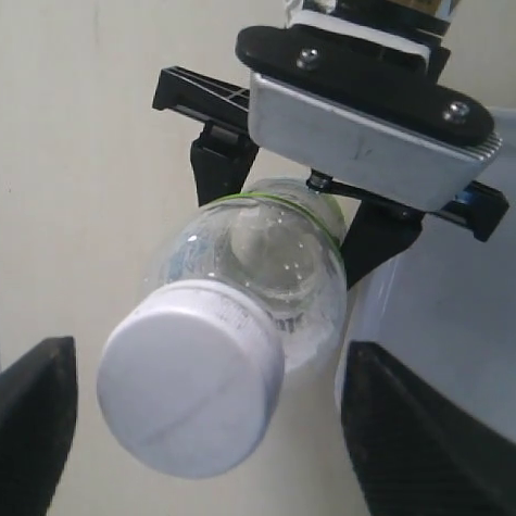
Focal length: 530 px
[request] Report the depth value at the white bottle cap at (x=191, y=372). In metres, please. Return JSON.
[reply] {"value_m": 0.097}
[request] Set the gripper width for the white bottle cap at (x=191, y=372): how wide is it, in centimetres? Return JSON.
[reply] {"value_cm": 3.4}
